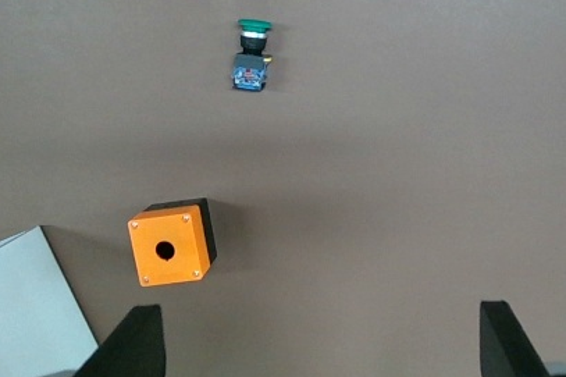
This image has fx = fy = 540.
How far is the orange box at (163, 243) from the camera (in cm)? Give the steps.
True size ≈ 9.0 cm
Endpoints: (132, 248), (214, 237)
Size in pixels = √((214 - 132)² + (248 - 237)²) = 83 px
Distance = focal length × true size / size in pixels = 540 × 9.0 / 83 = 58.6 cm
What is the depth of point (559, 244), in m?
0.646
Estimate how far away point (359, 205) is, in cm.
64.6
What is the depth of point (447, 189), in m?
0.641
